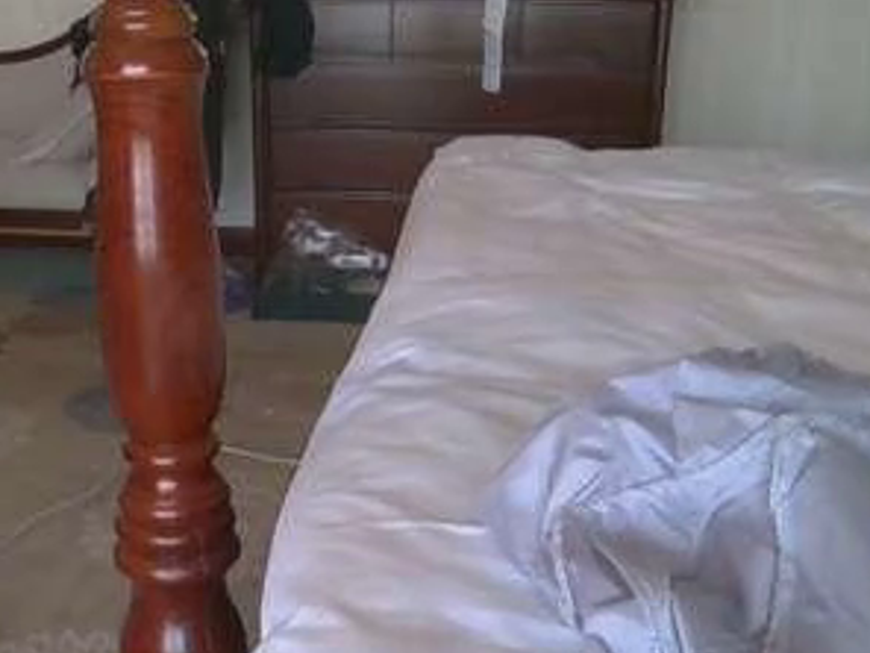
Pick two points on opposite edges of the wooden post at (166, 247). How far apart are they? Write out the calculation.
Real span ~ 8.6 cm
Edge pixels: (99, 252), (216, 244)
Apparent span = sqrt((216 - 99)**2 + (252 - 244)**2) = 117 px
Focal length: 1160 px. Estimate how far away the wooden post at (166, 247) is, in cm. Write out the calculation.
Depth = focal length * real span / apparent span = 1160 * 8.6 / 117 = 85.3 cm
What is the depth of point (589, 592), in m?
0.455
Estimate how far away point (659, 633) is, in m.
0.420
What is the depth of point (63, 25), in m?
3.814
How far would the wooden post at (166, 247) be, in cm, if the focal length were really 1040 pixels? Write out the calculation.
Depth = focal length * real span / apparent span = 1040 * 8.6 / 117 = 76.4 cm
